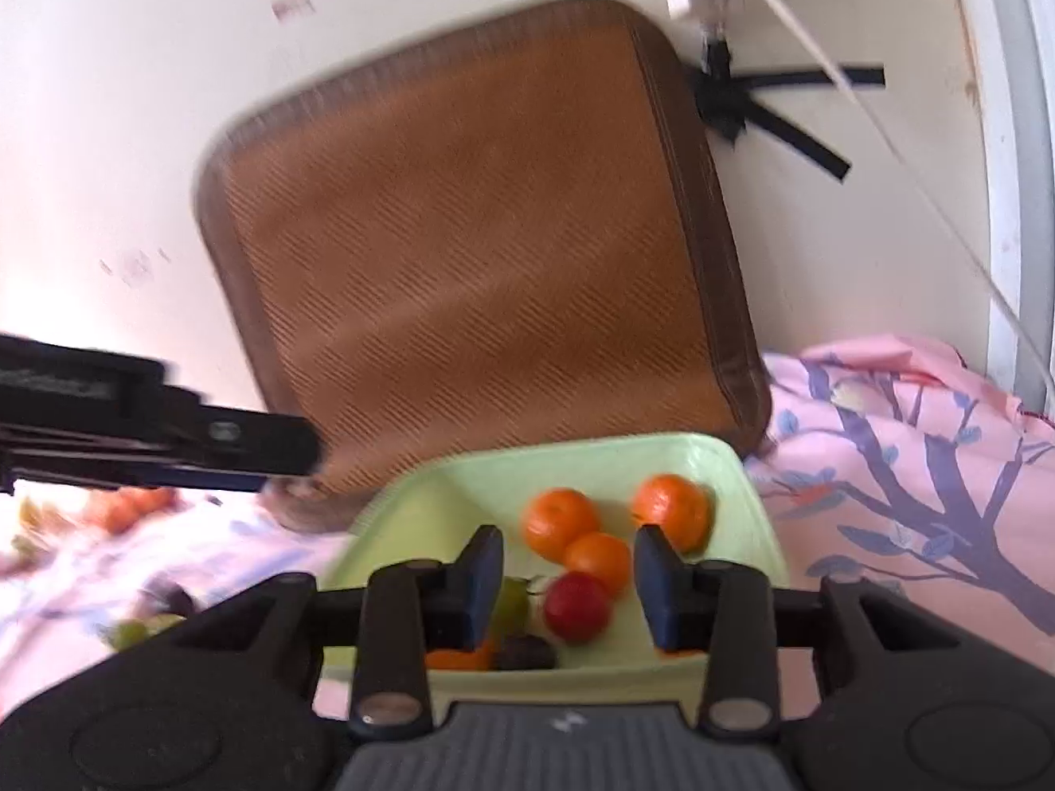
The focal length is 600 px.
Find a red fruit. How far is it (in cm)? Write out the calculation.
Location: (576, 604)
Edges: (552, 582), (599, 636)
Size in pixels = √((599 - 552)² + (636 - 582)²) = 72 px
True size ≈ 3.0 cm
Distance = focal length · true size / size in pixels = 600 · 3.0 / 72 = 25.0 cm
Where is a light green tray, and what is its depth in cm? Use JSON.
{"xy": [734, 520], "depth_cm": 24.3}
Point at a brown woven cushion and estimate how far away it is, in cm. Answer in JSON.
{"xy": [482, 246], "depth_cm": 40.4}
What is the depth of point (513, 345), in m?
0.424
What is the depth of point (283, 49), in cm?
36.6
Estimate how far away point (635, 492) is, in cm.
30.6
